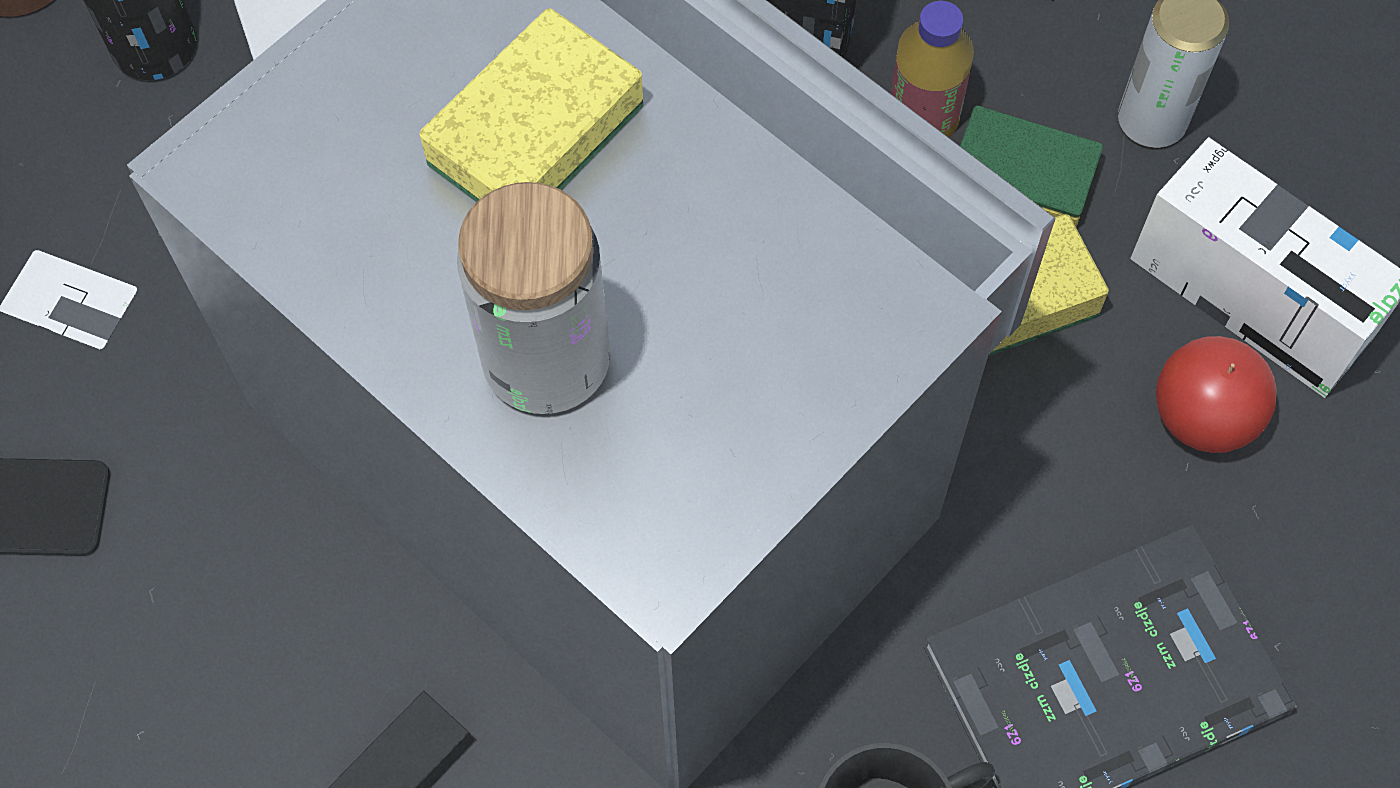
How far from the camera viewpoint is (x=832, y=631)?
4.276 ft

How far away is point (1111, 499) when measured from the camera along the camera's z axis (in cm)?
134.4

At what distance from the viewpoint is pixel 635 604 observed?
0.984m

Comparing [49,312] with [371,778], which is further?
[49,312]

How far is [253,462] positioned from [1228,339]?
67.7 centimetres

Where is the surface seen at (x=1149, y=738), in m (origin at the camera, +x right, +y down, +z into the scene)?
(0.290, 0.222, 1.255)

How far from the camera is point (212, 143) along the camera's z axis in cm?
109.8

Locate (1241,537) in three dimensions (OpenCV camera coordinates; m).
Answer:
(0.370, 0.098, 1.332)

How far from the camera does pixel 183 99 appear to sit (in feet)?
4.861

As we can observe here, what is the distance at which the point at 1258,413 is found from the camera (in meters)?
1.304

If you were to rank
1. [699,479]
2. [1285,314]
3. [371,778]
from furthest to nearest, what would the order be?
[1285,314] → [371,778] → [699,479]

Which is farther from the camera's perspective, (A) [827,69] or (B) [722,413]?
(A) [827,69]

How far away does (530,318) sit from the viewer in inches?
36.32

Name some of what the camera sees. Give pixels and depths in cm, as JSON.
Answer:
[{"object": "can", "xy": [1172, 70], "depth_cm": 136.5}, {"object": "sponge", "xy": [534, 111], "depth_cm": 106.6}]

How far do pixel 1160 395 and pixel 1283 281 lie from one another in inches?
4.37

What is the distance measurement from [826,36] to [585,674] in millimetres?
516

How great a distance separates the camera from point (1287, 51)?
1.495 meters

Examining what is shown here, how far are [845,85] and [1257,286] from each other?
37.2 centimetres
